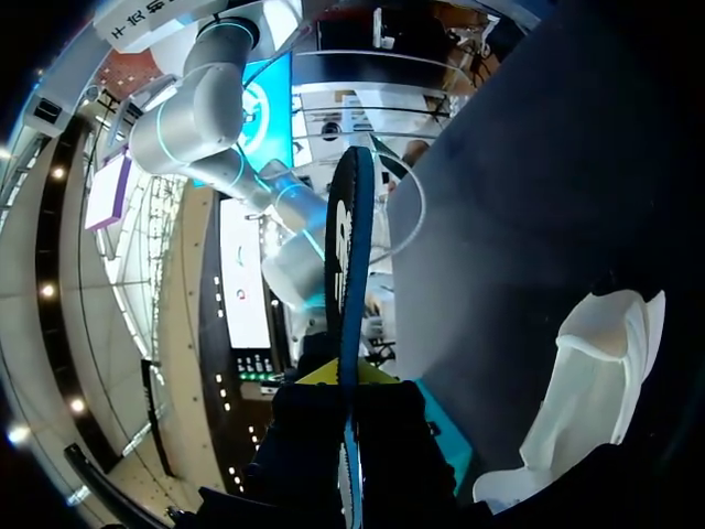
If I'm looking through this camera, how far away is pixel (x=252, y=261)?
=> Around 6406 mm.
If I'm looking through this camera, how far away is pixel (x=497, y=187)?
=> Around 278 mm.
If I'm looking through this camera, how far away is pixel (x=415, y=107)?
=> Around 1491 mm.
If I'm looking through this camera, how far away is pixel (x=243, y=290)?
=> Around 6494 mm.
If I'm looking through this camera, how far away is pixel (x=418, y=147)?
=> Around 1096 mm.
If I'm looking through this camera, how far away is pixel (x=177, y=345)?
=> Around 4535 mm.
